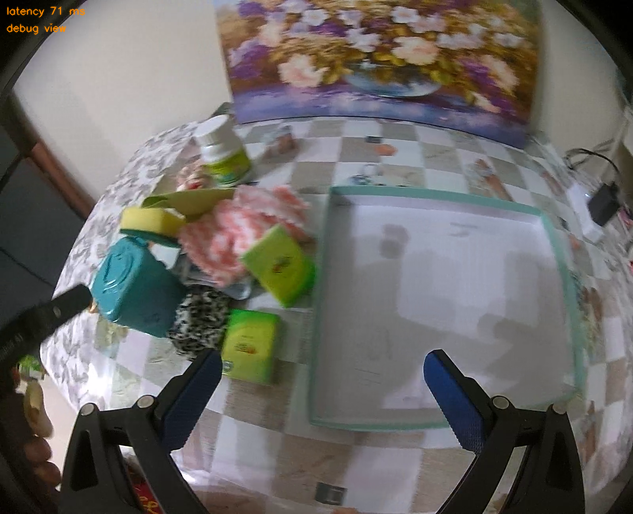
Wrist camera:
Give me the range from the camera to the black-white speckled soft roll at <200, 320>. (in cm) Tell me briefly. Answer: Somewhere near 20.1 cm.
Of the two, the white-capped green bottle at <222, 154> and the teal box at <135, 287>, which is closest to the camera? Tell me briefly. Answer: The teal box, I think.
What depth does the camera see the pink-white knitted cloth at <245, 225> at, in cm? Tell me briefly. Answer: 21.9 cm from the camera.
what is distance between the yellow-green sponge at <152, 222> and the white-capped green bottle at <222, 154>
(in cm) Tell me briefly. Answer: It comes to 13.2 cm.
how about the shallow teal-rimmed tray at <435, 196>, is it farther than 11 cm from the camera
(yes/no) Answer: Yes
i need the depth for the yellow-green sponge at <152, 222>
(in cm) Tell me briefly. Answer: The yellow-green sponge at <152, 222> sits about 18.1 cm away.
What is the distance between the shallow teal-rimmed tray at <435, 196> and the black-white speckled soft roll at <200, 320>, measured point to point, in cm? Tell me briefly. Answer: That's roughly 27.3 cm.
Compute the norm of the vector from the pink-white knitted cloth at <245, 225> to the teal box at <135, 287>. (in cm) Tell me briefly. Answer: About 12.0 cm.
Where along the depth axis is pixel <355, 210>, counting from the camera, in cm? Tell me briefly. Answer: Estimated at 26.4 cm.
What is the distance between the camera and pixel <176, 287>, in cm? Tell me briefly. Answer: It's roughly 22.5 cm from the lens.
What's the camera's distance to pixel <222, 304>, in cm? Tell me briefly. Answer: Close to 22.0 cm.
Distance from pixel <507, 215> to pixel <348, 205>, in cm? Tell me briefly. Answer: Estimated: 20.6 cm.
